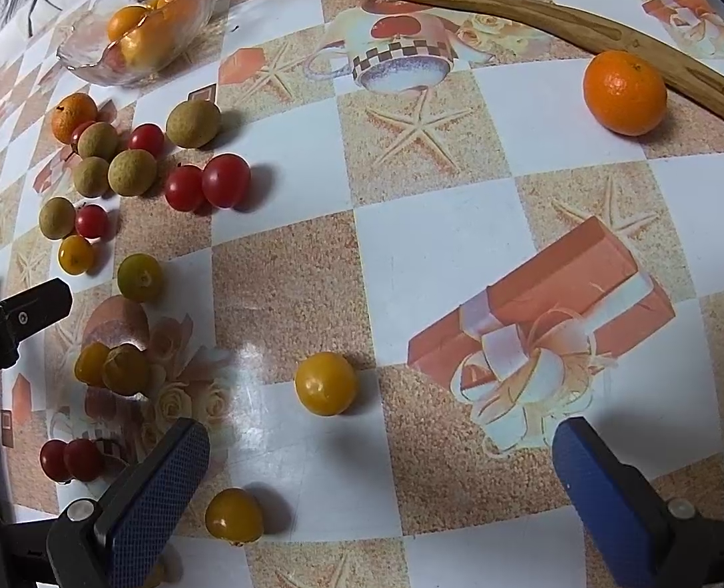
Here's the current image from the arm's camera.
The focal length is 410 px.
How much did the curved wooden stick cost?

The photo can't show what the wooden stick cost, so I can't tell.

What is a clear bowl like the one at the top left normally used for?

Holding or serving food

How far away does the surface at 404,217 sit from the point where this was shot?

about 15.7 cm

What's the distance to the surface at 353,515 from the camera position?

about 13.4 cm

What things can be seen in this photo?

A patterned tabletop holds small red, yellow and greenish-brown round fruits, orange citrus-like fruits, a clear bowl and a curved wooden stick, with black and blue gripper fingers at the edge.

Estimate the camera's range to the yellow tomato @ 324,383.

about 13.2 cm

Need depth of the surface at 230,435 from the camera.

about 15.2 cm

